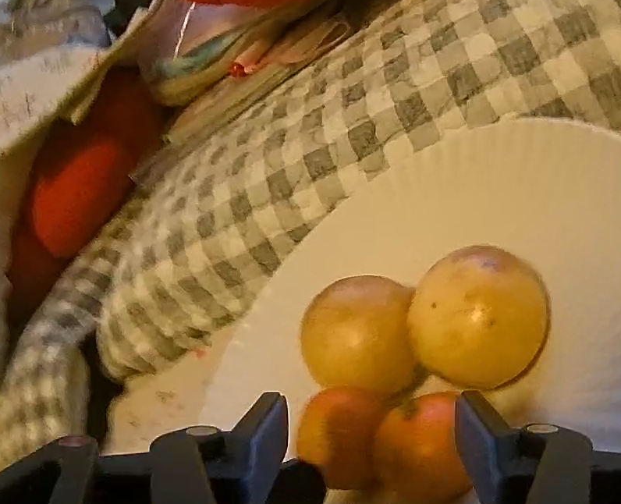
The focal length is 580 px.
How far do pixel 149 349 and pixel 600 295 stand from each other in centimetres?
32.8

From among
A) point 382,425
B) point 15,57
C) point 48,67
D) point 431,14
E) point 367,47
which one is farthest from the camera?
point 15,57

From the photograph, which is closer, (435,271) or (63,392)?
(435,271)

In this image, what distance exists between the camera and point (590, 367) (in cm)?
15.7

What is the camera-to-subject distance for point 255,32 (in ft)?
1.700

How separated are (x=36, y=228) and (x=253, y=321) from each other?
402 millimetres

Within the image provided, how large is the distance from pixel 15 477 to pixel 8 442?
0.467 metres

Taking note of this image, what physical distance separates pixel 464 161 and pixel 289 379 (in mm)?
123

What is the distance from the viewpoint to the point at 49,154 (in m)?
0.576

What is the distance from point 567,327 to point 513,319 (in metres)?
0.020

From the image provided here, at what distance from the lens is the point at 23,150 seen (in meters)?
0.554

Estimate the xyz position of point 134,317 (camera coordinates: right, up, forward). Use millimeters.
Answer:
(-129, -46, 408)

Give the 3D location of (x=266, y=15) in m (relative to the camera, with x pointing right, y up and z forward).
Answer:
(-0.044, 0.217, 0.502)

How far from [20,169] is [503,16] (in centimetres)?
50.0

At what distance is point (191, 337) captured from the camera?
404 millimetres

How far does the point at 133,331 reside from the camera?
0.412 metres

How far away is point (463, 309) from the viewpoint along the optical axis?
0.596 feet

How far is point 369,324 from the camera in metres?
0.212

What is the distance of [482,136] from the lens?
235 mm

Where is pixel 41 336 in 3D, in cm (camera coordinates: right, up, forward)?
(-23.4, -7.1, 46.1)

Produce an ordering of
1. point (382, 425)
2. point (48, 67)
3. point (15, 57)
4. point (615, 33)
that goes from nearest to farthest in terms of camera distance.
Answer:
1. point (382, 425)
2. point (615, 33)
3. point (48, 67)
4. point (15, 57)

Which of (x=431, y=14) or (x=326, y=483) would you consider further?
(x=431, y=14)

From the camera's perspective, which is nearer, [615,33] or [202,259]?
[615,33]
